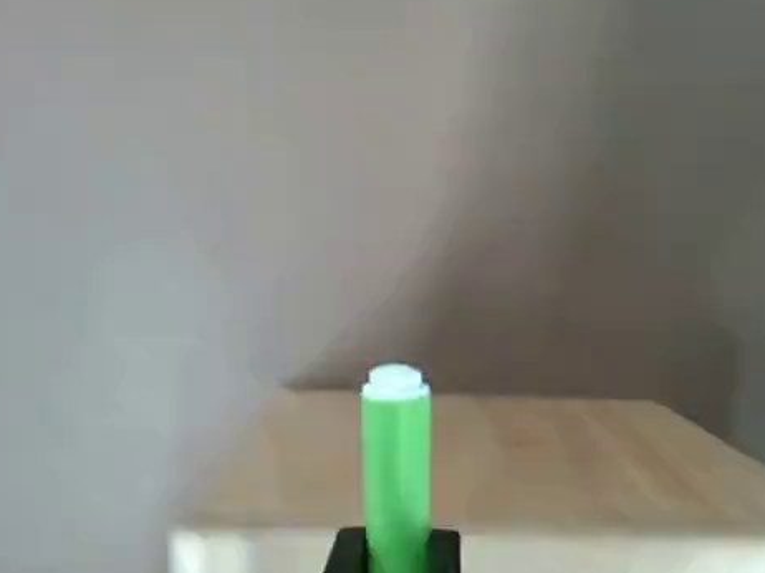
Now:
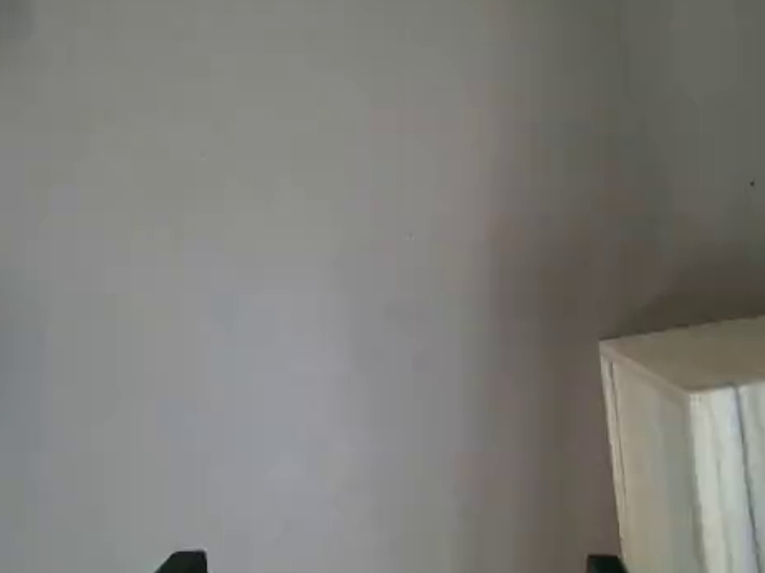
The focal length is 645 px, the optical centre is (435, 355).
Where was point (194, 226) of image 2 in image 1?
out of view
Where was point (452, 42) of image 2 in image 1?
out of view
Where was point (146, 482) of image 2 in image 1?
out of view
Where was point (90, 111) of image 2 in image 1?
out of view
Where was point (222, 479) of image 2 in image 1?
out of view
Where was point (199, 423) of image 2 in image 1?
out of view
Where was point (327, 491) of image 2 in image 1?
out of view
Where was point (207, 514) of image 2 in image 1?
out of view
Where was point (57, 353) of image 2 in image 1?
out of view
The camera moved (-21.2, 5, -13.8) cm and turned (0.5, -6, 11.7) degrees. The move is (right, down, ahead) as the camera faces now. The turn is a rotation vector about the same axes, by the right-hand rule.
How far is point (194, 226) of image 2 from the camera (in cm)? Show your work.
In image 1: out of view, so can't triangulate
Estimated depth ~ 55.8 cm
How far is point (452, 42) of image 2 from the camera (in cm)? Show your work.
In image 1: out of view, so can't triangulate
Estimated depth ~ 53.4 cm
